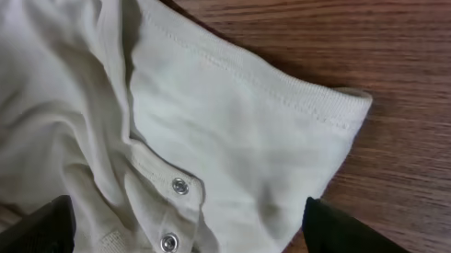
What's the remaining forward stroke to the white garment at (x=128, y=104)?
0.074 metres.
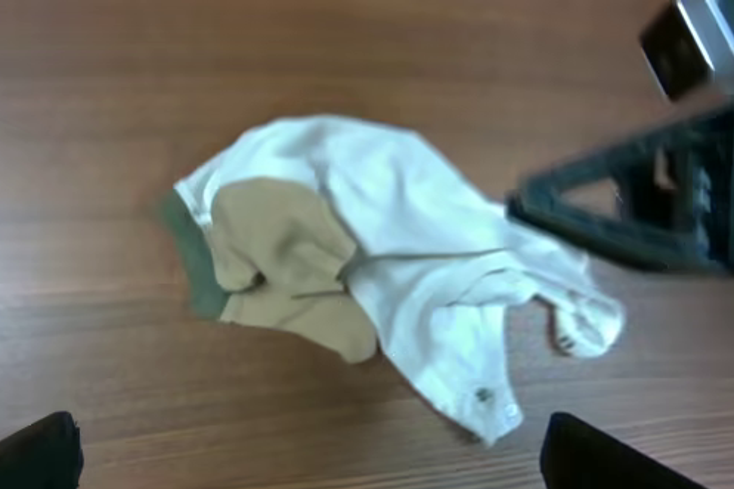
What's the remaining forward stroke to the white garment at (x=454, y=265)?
0.242 metres.
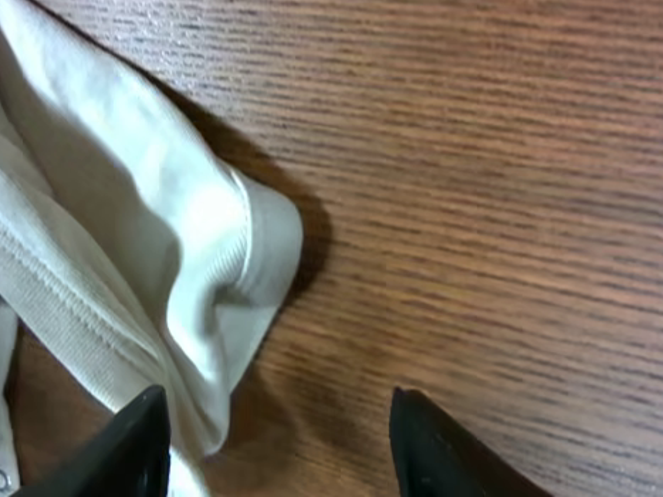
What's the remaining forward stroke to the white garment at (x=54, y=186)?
0.047 metres.
